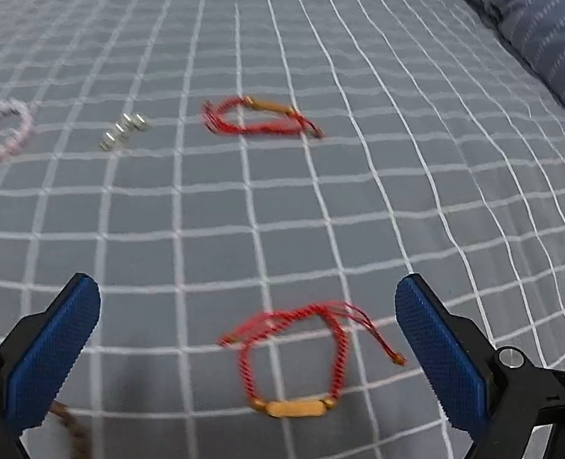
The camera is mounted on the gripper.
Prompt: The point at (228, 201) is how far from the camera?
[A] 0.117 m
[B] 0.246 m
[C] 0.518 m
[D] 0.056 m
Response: [B]

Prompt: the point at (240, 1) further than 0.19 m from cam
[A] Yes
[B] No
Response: [A]

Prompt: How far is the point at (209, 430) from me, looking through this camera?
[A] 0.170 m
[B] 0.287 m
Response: [A]

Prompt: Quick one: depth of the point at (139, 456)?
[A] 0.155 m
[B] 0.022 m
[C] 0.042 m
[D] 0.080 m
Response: [A]

